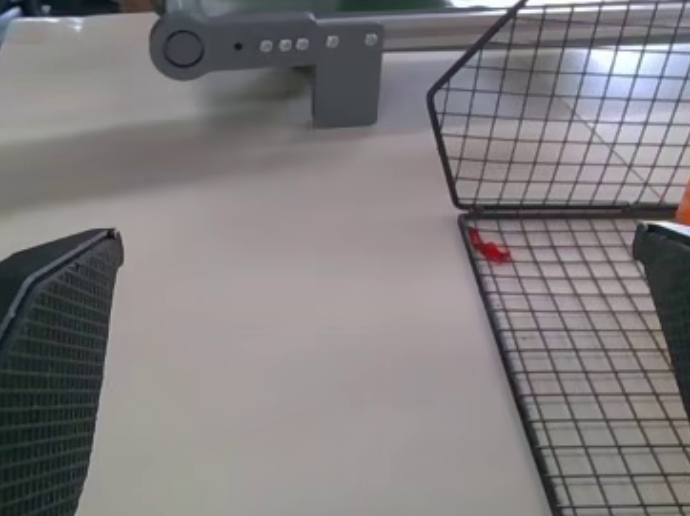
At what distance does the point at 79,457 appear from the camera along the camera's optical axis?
82 mm

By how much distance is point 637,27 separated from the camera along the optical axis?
1.651 ft

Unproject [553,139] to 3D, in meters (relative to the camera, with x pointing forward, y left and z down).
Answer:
(0.483, -0.133, -0.076)

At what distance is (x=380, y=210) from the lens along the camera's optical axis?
1.336ft

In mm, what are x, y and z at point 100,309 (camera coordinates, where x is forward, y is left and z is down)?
(90, 29, 6)

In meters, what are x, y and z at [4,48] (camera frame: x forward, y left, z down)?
(0.577, 0.270, -0.167)

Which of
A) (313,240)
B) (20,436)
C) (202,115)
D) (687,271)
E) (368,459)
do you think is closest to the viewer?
(20,436)

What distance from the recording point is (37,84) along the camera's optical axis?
0.511m

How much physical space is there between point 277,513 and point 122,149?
0.858ft

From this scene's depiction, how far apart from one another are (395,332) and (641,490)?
11.2 centimetres

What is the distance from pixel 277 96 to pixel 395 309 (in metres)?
0.221

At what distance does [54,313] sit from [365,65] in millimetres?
403

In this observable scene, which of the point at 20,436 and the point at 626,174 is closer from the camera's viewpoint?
the point at 20,436

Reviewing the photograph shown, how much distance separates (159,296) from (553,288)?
0.185 meters

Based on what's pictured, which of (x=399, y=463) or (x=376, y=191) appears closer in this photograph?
(x=399, y=463)

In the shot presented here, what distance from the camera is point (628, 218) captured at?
16.44 inches

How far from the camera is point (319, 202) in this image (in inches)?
16.09

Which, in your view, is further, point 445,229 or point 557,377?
point 445,229

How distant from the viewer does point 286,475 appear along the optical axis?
0.889 feet

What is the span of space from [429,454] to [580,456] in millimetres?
56

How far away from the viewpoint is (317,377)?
309mm

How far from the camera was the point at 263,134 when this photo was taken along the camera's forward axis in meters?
0.466

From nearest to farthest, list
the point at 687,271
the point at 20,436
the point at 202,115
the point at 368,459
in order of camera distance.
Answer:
the point at 20,436
the point at 687,271
the point at 368,459
the point at 202,115
